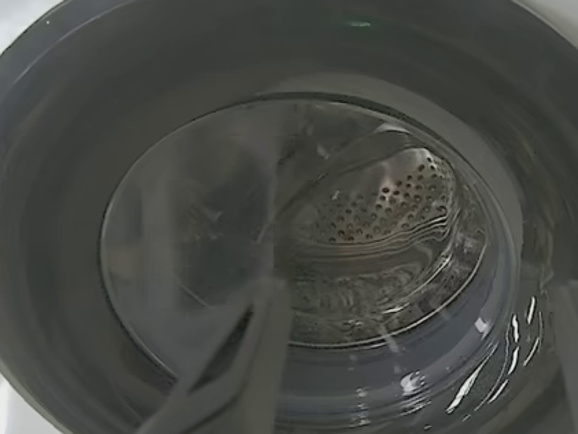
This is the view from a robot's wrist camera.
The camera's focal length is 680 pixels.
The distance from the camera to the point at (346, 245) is 54.4 centimeters.
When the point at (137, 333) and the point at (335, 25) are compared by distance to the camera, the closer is the point at (335, 25).
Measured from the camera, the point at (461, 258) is 52.5 centimeters away.
